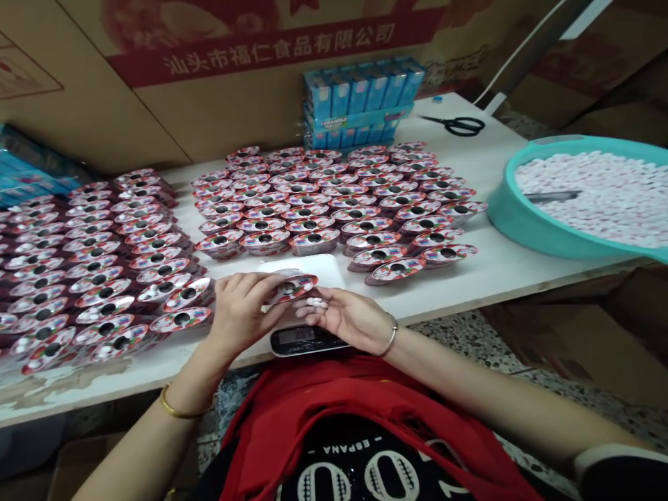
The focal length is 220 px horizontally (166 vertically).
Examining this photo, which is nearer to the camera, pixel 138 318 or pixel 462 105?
pixel 138 318

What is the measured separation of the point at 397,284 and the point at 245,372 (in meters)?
0.347

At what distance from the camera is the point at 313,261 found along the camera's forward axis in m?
0.383

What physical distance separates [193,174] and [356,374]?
2.204 ft

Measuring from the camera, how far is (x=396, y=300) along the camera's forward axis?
397mm

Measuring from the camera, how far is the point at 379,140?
1.811ft

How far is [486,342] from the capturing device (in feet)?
3.399

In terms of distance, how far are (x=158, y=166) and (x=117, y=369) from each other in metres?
0.598

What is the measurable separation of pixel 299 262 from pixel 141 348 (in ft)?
1.004

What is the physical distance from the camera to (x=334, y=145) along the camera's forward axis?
1.708 feet

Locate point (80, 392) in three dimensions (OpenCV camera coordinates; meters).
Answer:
(-0.406, 0.303, 0.288)

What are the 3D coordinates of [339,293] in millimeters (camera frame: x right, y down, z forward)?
(5, 70, 273)

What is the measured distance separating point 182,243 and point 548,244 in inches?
25.61

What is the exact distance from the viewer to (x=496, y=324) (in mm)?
1043

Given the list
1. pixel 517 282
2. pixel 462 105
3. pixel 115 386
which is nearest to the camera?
pixel 115 386

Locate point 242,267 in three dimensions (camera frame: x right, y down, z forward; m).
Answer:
(-0.177, 0.044, 0.396)

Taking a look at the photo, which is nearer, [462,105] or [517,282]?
[517,282]

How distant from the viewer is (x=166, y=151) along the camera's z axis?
18.25 inches

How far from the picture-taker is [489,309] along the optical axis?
1.037 meters

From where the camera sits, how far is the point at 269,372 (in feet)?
1.212

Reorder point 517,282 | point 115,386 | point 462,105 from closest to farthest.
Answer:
point 115,386 < point 517,282 < point 462,105

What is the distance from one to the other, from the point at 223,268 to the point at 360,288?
265 mm

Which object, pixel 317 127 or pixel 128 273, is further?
pixel 317 127
